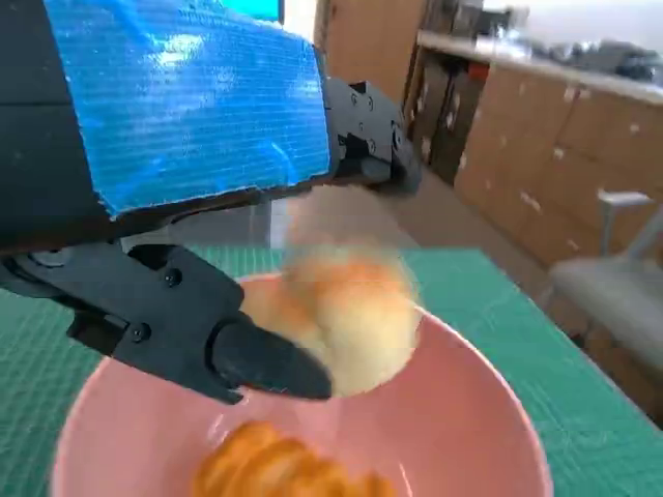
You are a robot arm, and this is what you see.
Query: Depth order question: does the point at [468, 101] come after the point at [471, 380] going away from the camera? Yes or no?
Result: yes
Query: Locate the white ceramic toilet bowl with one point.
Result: I can't tell, because I don't see any white ceramic toilet bowl.
